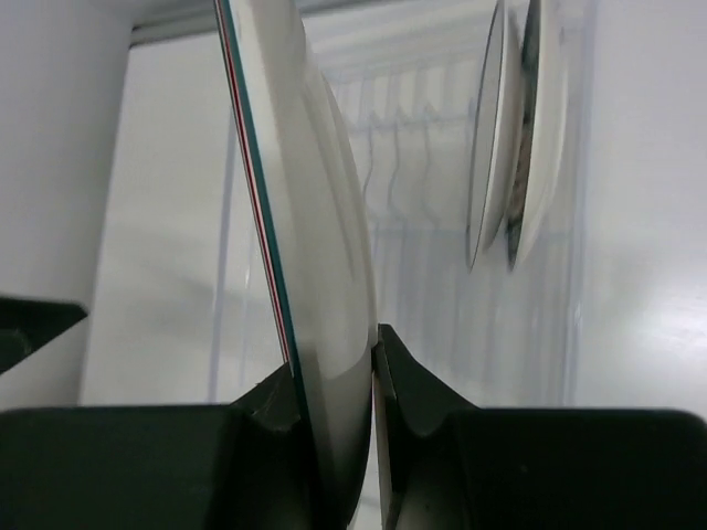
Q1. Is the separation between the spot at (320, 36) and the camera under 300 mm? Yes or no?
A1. no

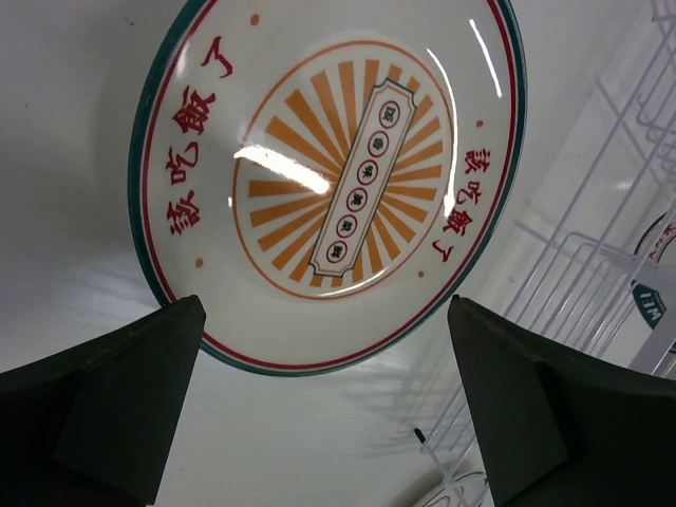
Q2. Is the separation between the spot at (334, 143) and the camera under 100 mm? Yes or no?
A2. no

